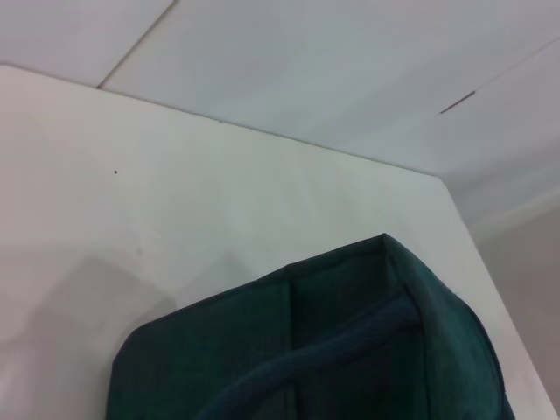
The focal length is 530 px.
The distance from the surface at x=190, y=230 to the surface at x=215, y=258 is 28 millimeters.
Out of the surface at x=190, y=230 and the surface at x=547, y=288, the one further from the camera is the surface at x=547, y=288.
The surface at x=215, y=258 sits 391 millimeters from the camera.
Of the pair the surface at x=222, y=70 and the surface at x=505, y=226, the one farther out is the surface at x=505, y=226.
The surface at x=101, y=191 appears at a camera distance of 342 millimeters.
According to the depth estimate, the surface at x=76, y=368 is 278 millimeters from the camera.
